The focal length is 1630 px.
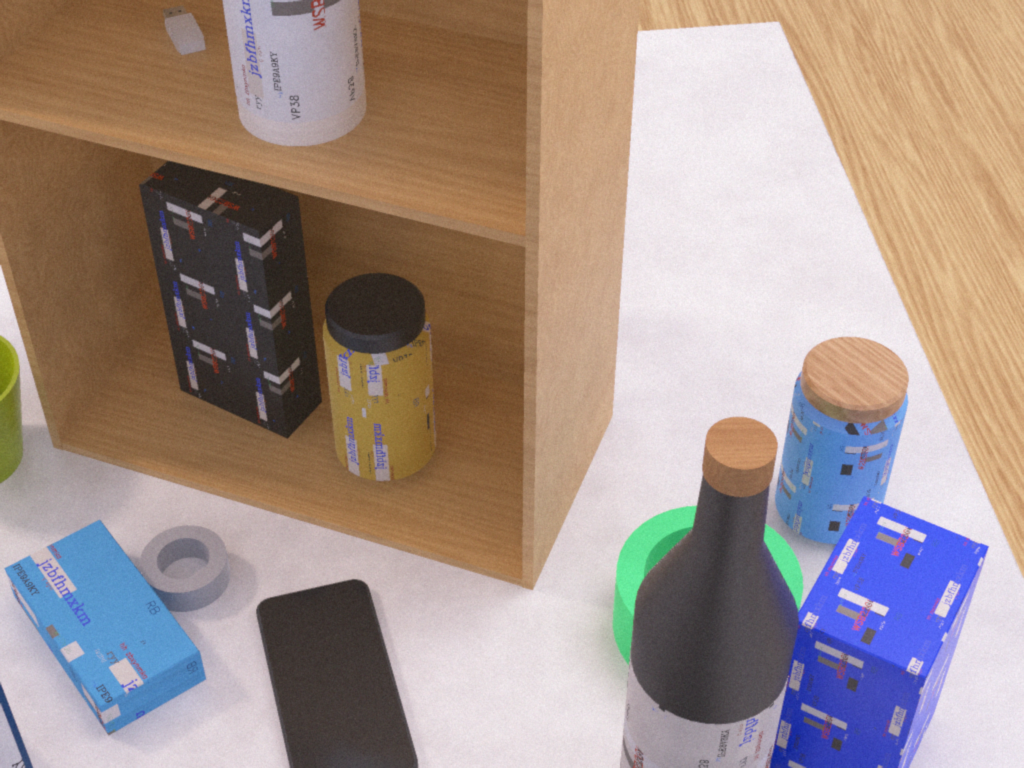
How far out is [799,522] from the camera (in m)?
1.014

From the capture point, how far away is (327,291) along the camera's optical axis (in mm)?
1118

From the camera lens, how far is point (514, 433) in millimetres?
1080

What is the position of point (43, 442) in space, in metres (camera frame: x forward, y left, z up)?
(1.083, 0.312, -0.039)

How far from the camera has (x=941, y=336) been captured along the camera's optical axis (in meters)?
2.440

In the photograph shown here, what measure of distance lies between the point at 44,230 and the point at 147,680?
28.2cm

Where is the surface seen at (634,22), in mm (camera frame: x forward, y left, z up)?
(874, -66, 194)

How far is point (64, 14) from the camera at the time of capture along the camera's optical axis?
941 millimetres

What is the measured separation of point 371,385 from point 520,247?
13.3cm

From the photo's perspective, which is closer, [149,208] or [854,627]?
[854,627]

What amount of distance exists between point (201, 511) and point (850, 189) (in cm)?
57.0

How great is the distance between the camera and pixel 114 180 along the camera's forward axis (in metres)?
1.054

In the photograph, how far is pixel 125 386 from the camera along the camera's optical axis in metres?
1.111

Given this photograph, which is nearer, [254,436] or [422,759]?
[422,759]

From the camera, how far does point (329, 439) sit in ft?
3.531

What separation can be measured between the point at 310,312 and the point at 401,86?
0.661ft

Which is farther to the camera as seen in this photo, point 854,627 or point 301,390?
point 301,390

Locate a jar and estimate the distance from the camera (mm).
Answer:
(380,376), 976 mm

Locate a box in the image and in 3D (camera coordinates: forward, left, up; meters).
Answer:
(105, 626), at (0.941, 0.235, -0.140)
